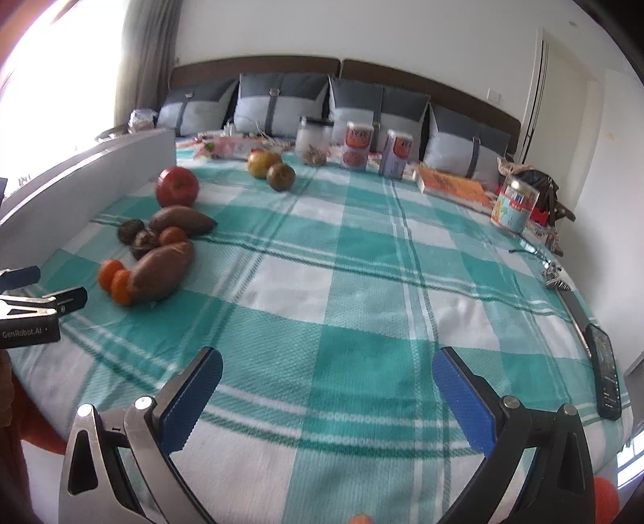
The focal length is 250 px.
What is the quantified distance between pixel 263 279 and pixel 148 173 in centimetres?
42.1

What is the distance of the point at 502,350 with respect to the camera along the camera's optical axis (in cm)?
19.4

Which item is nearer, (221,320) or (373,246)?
(221,320)

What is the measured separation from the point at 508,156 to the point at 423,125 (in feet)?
2.154

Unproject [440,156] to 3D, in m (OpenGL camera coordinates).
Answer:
(0.645, 0.675, -1.164)

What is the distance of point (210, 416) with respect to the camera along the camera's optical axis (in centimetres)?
12.3

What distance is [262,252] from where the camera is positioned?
0.846 ft

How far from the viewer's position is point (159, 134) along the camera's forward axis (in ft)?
1.247

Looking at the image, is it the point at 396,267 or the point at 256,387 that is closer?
the point at 256,387

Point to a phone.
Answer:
(606, 371)

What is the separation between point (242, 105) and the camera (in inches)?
45.18

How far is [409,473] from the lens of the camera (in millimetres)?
110

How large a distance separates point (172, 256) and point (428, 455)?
25.3cm

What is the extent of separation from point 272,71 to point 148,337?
5.395 feet

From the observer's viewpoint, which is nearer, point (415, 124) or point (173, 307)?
point (173, 307)

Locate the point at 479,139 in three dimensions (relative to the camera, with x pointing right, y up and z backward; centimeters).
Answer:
(89.9, 80.6, -108.3)

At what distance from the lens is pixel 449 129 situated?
110.7cm

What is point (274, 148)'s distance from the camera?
1.928 feet
